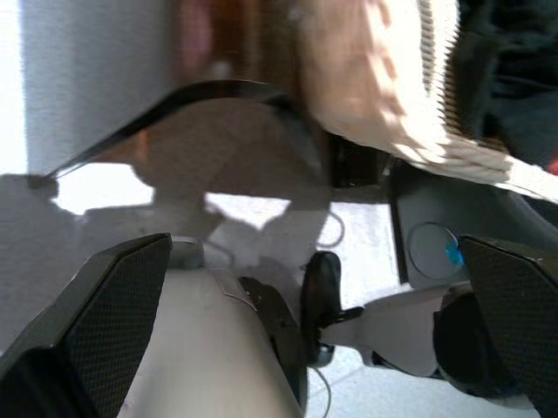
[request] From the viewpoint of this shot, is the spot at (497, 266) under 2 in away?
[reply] No
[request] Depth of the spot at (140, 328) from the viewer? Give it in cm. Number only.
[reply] 8.8
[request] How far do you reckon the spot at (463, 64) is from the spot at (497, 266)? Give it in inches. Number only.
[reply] 7.9
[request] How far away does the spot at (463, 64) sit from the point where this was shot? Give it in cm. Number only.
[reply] 23.5
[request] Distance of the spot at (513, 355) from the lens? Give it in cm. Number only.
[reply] 8.3
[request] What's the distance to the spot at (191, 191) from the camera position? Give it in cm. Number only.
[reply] 50.2
